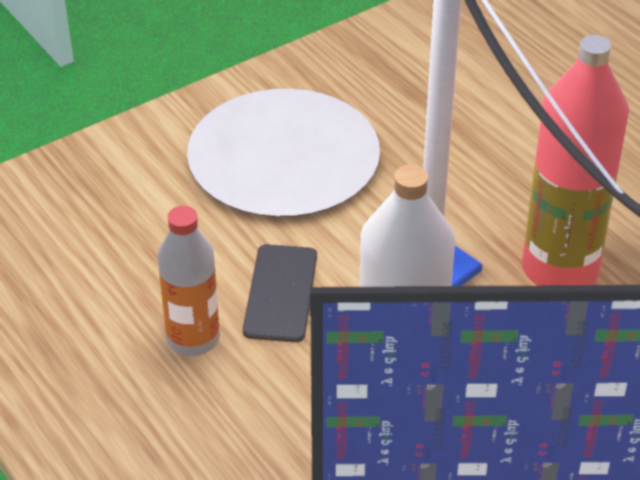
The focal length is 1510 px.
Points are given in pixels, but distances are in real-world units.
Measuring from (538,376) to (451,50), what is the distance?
463 millimetres

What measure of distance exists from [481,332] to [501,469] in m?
0.17

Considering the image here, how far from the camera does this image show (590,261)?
1.66m

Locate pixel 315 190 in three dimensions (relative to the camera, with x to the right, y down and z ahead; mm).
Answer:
(-5, -59, 1793)

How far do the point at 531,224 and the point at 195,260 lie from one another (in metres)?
0.38

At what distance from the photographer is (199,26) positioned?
339.0cm

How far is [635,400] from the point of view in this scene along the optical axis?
3.752 ft

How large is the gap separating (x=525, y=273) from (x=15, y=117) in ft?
5.66

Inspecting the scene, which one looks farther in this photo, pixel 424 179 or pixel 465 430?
pixel 424 179

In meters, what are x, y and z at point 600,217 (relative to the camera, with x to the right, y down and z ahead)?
(0.299, -0.024, 1.611)

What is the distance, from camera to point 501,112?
6.250 ft

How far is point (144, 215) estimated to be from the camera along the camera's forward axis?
1.77 m

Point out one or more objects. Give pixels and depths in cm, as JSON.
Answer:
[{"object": "plate", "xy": [283, 152], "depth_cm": 184.5}, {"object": "phone", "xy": [280, 293], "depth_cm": 167.0}]

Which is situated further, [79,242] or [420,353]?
[79,242]

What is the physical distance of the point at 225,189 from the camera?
5.855ft

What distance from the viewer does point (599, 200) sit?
1590 mm

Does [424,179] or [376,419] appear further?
[424,179]

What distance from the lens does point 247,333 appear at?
1.63 metres
